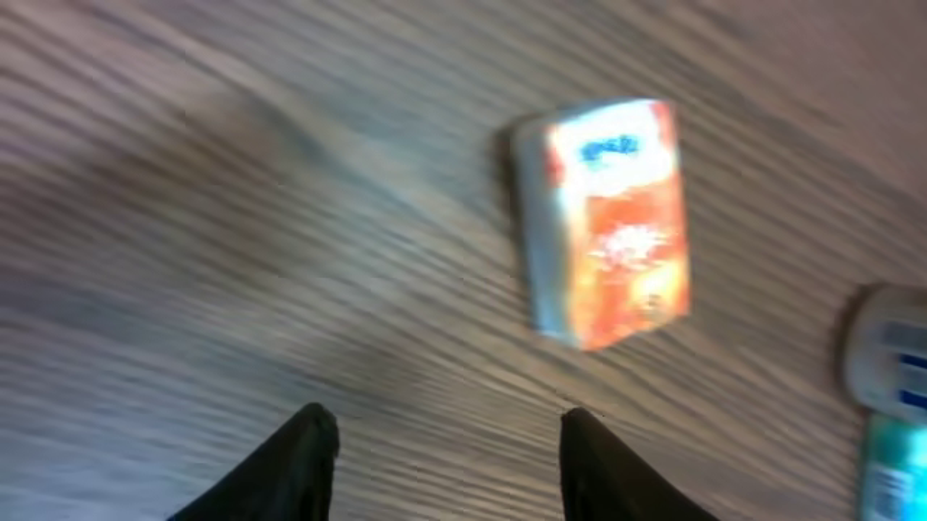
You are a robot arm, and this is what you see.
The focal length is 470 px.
**Question:** For a viewer looking at a mirror reflection of this photo, which item sits on the left-hand side, the orange packet located at (600, 180) or the white barcode scanner?
(A) the orange packet
(B) the white barcode scanner
**Answer:** (B)

**Question:** If you traced a finger across the picture starting from its right side, would it hit the orange packet located at (600, 180) after the white barcode scanner?
(A) yes
(B) no
**Answer:** (A)

**Question:** If you ran a tape measure from the lens to each object, which of the orange packet located at (600, 180) or the white barcode scanner would give the smaller reading?
(A) the orange packet
(B) the white barcode scanner
**Answer:** (A)

**Question:** After rotating the image 180 degrees, would the white barcode scanner be shown higher than the orange packet located at (600, 180)?
(A) no
(B) yes
**Answer:** (B)

